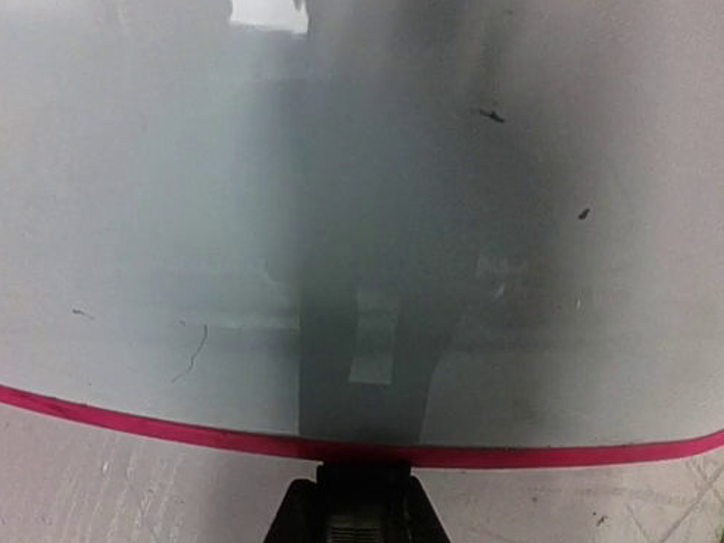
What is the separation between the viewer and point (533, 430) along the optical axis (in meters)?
0.093

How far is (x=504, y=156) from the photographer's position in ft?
0.197

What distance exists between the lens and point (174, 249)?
71mm

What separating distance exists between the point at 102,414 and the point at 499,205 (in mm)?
93

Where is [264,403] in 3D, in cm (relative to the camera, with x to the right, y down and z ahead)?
(-1.8, 2.5, 9.1)

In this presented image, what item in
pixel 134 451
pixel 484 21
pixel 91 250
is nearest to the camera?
pixel 484 21

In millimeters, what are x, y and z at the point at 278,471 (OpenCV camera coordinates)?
(-21, 51, 121)

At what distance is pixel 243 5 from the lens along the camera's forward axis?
0.166 feet

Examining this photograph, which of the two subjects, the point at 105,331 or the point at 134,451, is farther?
the point at 134,451

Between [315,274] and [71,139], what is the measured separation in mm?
40

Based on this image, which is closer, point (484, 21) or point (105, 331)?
point (484, 21)

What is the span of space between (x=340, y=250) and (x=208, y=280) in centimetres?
2.1

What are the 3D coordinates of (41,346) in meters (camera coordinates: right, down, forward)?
(-0.064, 0.016, 0.088)

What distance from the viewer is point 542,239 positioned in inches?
2.63

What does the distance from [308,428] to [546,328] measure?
48 millimetres

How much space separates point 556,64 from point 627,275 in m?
0.035

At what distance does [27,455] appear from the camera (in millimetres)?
119

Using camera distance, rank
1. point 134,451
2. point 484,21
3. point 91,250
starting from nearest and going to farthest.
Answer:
point 484,21 → point 91,250 → point 134,451

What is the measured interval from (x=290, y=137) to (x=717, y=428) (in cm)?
11.3

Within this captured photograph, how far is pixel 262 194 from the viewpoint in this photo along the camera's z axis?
6.5 cm

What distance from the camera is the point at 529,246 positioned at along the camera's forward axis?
0.068 meters

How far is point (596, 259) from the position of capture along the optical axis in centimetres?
6.8

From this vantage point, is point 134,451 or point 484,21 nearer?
point 484,21
